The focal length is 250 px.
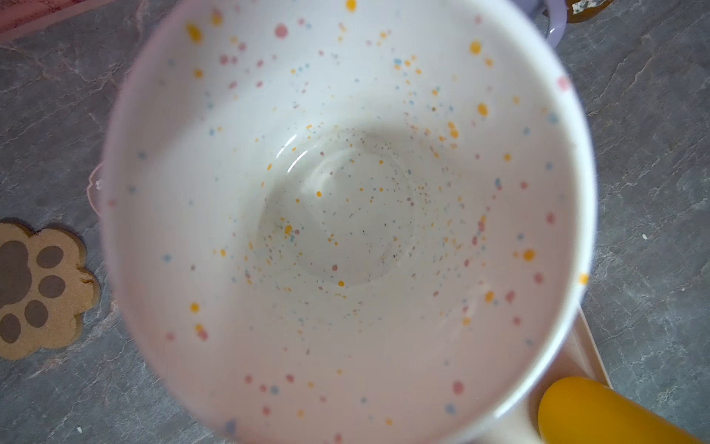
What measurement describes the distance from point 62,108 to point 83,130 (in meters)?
0.031

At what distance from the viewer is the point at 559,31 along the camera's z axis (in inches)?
7.78

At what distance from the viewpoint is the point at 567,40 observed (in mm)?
276

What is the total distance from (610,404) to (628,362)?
0.310ft

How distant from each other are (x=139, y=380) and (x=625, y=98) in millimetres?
578

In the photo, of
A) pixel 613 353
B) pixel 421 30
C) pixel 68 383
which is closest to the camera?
pixel 421 30

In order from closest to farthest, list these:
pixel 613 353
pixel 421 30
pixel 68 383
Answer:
pixel 421 30 → pixel 68 383 → pixel 613 353

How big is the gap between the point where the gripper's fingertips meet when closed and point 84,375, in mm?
311

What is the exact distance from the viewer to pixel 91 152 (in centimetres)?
25.3

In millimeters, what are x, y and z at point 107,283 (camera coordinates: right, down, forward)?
(-243, 59, 248)

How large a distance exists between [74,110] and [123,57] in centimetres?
7.1

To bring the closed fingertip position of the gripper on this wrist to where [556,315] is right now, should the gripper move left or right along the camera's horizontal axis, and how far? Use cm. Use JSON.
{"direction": "right", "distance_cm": 4.0}

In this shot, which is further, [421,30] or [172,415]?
[172,415]

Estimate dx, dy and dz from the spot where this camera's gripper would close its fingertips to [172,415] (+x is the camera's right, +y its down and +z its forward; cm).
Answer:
(-17.4, 12.7, 14.8)

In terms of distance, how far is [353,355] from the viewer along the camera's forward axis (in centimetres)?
7.5

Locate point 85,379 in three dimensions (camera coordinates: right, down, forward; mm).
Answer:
(-259, 144, 241)

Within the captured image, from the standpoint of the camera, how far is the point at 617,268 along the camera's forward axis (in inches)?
10.45

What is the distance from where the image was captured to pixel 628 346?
0.859 feet

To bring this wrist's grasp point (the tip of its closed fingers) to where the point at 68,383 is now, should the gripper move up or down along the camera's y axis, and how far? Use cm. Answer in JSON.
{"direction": "down", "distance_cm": 9.6}

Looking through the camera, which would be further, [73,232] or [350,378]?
[73,232]

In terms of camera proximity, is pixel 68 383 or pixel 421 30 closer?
pixel 421 30

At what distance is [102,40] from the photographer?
260 mm

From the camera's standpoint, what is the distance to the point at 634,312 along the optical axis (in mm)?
264

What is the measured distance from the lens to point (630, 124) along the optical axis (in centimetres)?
27.4

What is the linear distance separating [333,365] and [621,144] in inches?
14.93

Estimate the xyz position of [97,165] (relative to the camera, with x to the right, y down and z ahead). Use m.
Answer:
(-0.258, -0.051, 0.252)

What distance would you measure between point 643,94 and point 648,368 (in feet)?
0.904
